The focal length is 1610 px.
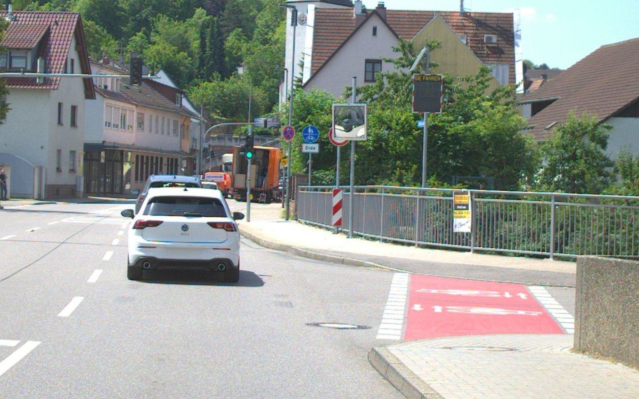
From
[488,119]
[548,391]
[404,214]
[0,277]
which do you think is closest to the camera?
[548,391]

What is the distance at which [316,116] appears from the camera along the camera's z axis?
208 ft

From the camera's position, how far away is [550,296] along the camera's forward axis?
25080 mm

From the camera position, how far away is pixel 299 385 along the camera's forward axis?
12660 mm

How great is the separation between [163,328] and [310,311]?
356 cm

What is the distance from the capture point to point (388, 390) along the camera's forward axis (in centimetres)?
1257

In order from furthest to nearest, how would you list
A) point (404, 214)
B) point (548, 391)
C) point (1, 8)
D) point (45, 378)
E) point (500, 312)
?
point (1, 8), point (404, 214), point (500, 312), point (45, 378), point (548, 391)

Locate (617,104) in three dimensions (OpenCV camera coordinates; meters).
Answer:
(13.50, -4.26, 73.50)

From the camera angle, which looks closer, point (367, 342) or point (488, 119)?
point (367, 342)

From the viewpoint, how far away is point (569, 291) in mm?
25982

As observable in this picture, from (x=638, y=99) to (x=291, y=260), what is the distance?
43.5 metres

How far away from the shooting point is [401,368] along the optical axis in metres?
13.4

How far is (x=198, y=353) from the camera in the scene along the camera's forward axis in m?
14.8

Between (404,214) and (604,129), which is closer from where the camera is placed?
(404,214)

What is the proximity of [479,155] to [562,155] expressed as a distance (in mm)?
5048

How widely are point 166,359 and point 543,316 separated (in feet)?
27.1

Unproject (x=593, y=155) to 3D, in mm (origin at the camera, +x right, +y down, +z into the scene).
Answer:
(10659, -1696, 63205)

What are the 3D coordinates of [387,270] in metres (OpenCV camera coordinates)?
(1.22, 1.27, 29.14)

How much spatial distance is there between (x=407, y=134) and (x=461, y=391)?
49.9 m

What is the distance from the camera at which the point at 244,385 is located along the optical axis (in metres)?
12.5

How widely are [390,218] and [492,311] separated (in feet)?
52.7

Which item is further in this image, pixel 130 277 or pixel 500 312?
pixel 130 277

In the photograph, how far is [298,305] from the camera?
21283 millimetres
